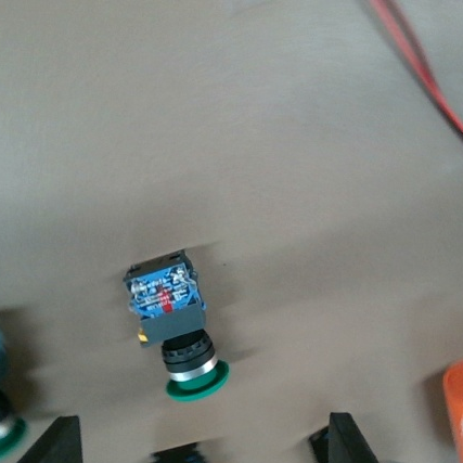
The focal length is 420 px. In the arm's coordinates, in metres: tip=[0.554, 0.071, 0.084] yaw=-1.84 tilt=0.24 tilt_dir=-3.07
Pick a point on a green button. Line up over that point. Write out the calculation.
Green button: pixel (176, 324)
Spot straight below the gripper: (204, 339)
Error right in the image ≈ -0.015 m
Error up in the image ≈ 0.012 m
Image right, in the arm's axes = (cos(yaw), sin(yaw)) = (cos(-1.84), sin(-1.84)) = (-0.266, -0.964)
Image up, in the arm's axes = (-sin(yaw), cos(yaw)) = (0.964, -0.266)
Move = error right × image right + error up × image up = -0.015 × (-0.266, -0.964) + 0.012 × (0.964, -0.266) = (0.016, 0.011) m
Target = tip + move = (0.554, 0.071) + (0.016, 0.011) = (0.570, 0.082) m
Length of the move = √(0.016² + 0.011²) = 0.019 m
Lined up before the move (within 0.02 m)? 0.019 < 0.02, so yes
